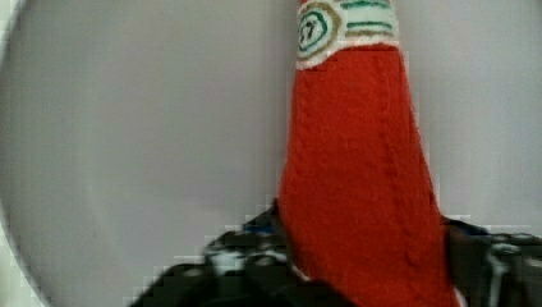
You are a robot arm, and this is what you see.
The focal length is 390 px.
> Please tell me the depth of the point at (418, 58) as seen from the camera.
18.0 cm
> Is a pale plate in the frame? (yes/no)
yes
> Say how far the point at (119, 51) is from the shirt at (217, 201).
No shirt in view, so I can't say.
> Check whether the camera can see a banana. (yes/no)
no
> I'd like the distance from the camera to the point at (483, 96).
18.0 cm
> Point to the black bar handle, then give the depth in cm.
I can't see the black bar handle here.
